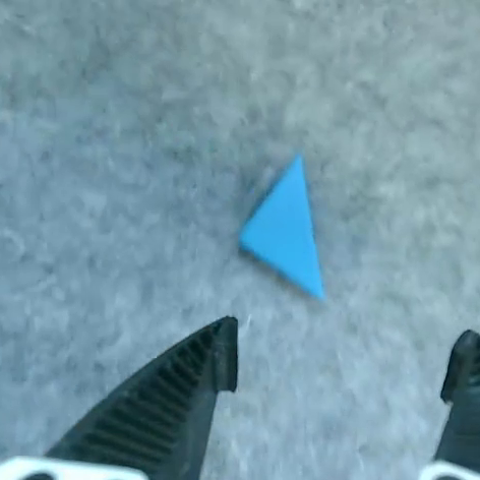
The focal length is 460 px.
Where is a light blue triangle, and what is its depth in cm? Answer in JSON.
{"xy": [286, 229], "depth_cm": 16.6}
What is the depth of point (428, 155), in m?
0.175
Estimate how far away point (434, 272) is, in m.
0.173
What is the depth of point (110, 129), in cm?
17.2
